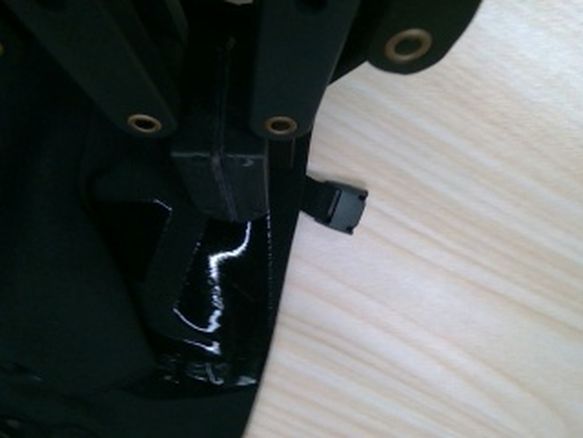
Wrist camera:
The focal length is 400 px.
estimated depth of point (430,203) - 12.2 cm
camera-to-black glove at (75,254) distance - 11.3 cm
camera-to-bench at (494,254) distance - 12.8 cm
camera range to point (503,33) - 10.5 cm
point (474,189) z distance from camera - 12.0 cm
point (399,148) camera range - 11.6 cm
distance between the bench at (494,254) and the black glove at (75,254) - 12.8 cm
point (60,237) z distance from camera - 11.1 cm
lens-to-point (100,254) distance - 11.5 cm
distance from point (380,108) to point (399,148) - 1.3 cm
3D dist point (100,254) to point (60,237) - 1.2 cm
